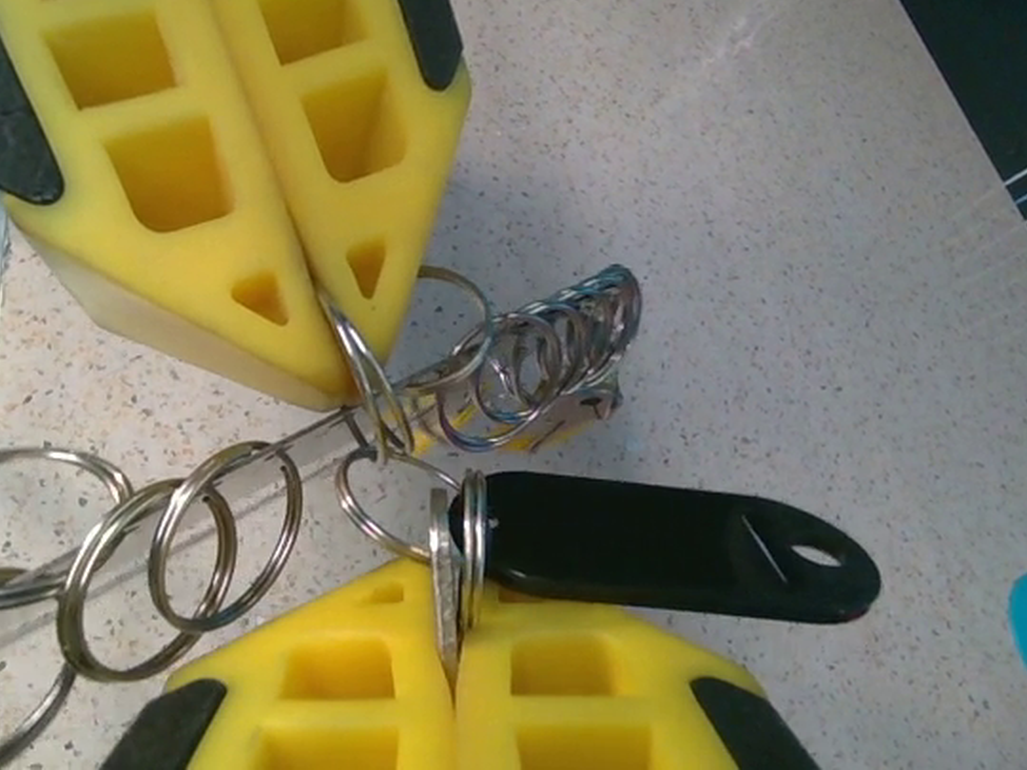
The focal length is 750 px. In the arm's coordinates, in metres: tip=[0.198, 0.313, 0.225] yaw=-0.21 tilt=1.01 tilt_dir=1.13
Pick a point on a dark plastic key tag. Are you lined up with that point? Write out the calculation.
Dark plastic key tag: pixel (670, 552)
Going straight down, the gripper lands at: (455, 597)
Error right in the picture ~ 0.018 m
Error up in the picture ~ 0.002 m
Picture right, in the arm's axes = (cos(yaw), sin(yaw)) = (cos(-0.21), sin(-0.21)) = (0.978, -0.208)
Picture up, in the arm's axes = (-sin(yaw), cos(yaw)) = (0.208, 0.978)
Move = error right * picture right + error up * picture up = 0.018 * (0.978, -0.208) + 0.002 * (0.208, 0.978) = (0.018, -0.002) m
New position = tip + move = (0.198, 0.313) + (0.018, -0.002) = (0.216, 0.311) m
Distance to move = sqrt(0.018**2 + (-0.002)**2) = 0.018 m
Lined up (within 0.02 m)? 0.018 < 0.02, so yes
